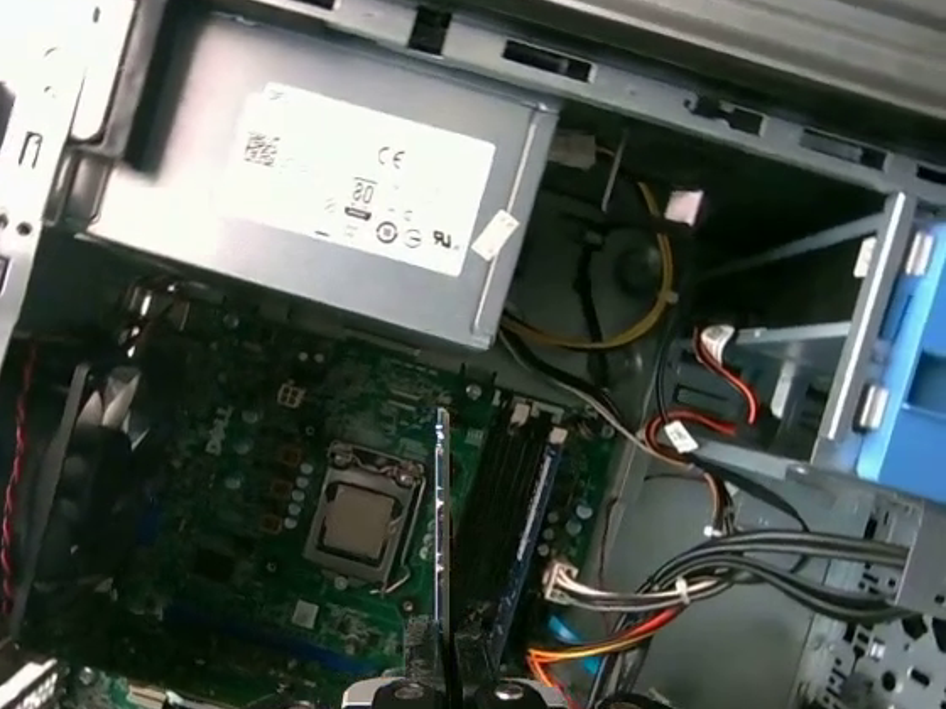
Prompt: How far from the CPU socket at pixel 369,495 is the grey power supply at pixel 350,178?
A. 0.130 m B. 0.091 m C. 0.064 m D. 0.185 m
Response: D.

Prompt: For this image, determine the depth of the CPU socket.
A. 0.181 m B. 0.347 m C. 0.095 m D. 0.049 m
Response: B.

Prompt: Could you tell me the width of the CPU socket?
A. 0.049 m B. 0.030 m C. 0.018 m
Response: A.

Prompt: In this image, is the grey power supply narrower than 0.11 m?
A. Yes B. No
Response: A.

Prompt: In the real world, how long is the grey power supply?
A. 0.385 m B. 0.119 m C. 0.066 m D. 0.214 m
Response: B.

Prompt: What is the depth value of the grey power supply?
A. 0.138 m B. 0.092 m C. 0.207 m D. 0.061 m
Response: C.

